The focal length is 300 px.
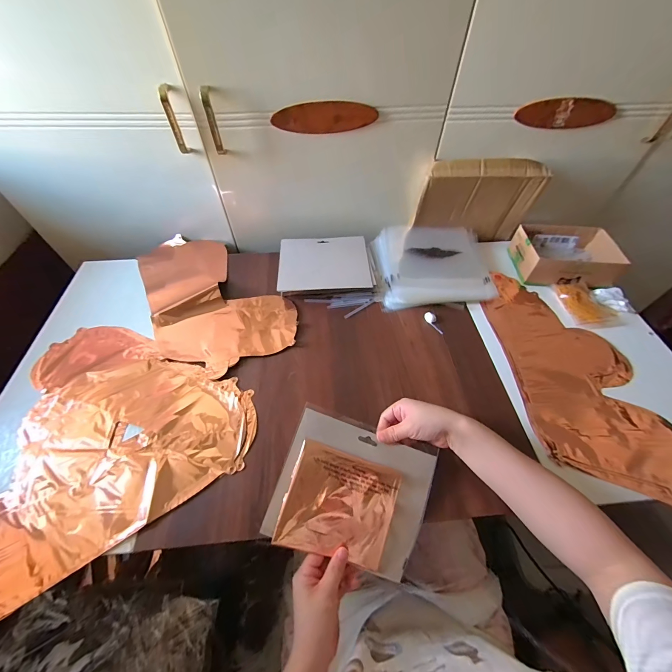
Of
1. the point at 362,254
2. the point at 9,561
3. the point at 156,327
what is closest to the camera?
the point at 9,561

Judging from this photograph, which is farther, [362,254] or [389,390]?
[362,254]

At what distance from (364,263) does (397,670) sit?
60.5 centimetres

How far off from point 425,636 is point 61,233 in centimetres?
107.8

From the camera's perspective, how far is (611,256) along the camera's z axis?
0.644 m

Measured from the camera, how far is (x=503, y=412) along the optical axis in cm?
49.2

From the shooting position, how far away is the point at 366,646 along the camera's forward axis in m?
0.336

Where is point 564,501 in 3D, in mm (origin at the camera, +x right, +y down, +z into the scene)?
(257, 186, 335)

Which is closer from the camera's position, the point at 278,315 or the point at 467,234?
the point at 278,315

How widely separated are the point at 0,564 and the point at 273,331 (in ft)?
1.540

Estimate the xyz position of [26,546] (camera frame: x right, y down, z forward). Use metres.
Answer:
(-0.400, 0.273, 0.385)

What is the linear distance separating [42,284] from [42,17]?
0.614 m

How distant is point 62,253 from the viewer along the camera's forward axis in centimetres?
77.5

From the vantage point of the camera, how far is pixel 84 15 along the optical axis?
0.621m

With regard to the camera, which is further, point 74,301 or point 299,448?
point 74,301

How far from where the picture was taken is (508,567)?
0.749 metres

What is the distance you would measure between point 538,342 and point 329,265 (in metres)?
0.451

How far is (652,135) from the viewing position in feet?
1.985

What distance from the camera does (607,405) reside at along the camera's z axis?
1.642 ft

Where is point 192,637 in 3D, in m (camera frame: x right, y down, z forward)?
(-0.316, 0.664, 0.655)

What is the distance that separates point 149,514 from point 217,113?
2.100 feet

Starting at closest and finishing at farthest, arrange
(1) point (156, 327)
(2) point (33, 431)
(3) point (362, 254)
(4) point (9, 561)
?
(4) point (9, 561) → (2) point (33, 431) → (1) point (156, 327) → (3) point (362, 254)

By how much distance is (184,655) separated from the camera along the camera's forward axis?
2.091ft
